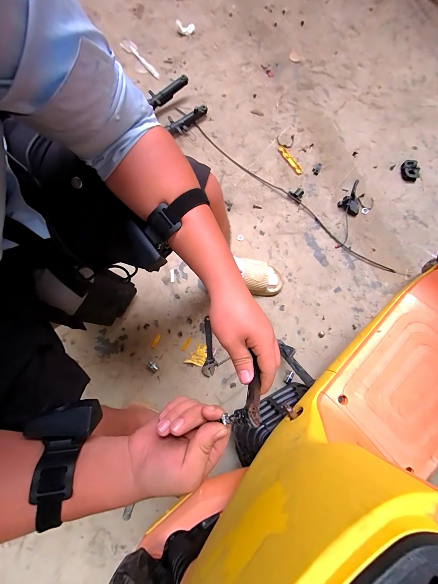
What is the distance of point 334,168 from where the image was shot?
0.995 m

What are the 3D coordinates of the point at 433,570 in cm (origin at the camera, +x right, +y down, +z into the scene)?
(16.3, 21.2, 18.2)

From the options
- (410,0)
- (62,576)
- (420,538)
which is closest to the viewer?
(420,538)

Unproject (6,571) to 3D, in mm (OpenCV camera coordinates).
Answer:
(-686, 904, 773)

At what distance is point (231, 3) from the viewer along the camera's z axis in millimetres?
1212

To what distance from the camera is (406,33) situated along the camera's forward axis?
1.133m

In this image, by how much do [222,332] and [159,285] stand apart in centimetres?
65.9

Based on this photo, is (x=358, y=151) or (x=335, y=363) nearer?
(x=335, y=363)

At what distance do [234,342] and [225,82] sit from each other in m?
1.317

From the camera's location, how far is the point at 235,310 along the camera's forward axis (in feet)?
0.925

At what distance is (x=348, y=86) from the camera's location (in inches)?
43.16

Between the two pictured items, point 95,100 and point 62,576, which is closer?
point 95,100

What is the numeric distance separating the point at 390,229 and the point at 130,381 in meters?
1.137

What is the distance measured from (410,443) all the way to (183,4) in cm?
206.4

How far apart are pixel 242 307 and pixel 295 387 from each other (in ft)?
1.799

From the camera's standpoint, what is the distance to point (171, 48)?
117.9 cm

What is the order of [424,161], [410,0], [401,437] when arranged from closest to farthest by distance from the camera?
[401,437] → [424,161] → [410,0]

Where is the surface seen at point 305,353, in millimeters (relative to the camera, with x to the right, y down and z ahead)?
(307, 217, 849)

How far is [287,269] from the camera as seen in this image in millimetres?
898

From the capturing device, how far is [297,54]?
112.8cm

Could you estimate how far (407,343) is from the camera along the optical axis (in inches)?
21.70

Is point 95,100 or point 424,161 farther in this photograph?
point 424,161

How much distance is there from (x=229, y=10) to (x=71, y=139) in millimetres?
1604
